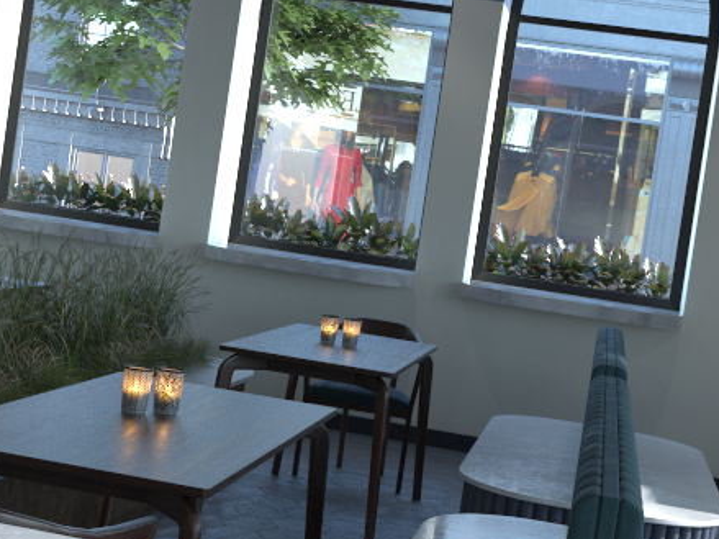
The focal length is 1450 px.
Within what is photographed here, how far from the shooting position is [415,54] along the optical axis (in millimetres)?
9182

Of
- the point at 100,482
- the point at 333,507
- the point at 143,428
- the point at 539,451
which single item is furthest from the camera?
the point at 333,507

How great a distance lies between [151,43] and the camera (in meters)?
9.48

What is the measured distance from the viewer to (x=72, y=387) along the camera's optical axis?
411cm

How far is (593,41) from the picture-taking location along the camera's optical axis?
8993mm

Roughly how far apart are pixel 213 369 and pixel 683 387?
9.62 feet

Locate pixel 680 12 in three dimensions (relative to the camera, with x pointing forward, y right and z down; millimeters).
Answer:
(8898, 1973, -1581)

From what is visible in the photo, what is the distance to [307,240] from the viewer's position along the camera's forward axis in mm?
9328

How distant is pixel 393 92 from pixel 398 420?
208 centimetres

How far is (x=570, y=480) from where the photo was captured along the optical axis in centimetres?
556

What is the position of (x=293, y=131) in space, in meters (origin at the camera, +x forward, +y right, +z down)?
(9.33, -0.42, -0.89)

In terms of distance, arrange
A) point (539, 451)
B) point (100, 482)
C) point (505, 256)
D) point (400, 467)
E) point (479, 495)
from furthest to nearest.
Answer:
point (505, 256), point (400, 467), point (539, 451), point (479, 495), point (100, 482)

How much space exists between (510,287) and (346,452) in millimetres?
1543

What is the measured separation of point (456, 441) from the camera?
28.4 ft

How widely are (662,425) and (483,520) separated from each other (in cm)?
411

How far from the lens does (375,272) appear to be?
847cm

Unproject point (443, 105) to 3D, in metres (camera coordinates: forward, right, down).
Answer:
(8.66, 0.50, -0.98)

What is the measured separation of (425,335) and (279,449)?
507 cm

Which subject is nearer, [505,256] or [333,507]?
[333,507]

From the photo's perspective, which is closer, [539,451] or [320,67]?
[539,451]

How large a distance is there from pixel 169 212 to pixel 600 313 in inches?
107

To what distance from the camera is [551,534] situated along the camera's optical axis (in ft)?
14.9

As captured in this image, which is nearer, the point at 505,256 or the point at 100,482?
the point at 100,482
